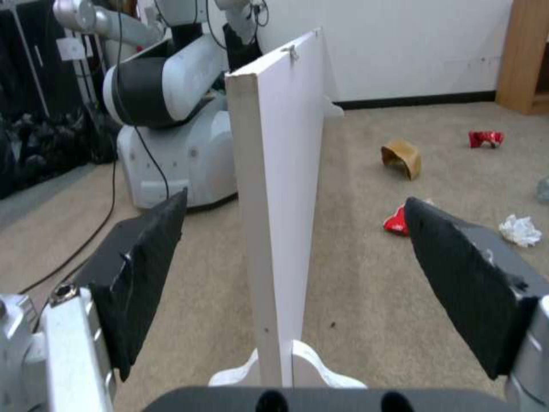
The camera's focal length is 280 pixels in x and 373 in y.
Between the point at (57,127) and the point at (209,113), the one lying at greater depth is the point at (57,127).
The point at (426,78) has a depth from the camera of 1.77 metres.
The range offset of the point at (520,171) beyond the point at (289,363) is 0.62 metres.
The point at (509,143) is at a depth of 1.22 metres.
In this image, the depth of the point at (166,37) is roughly 1.18 metres.
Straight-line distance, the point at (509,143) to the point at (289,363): 1.36 metres.
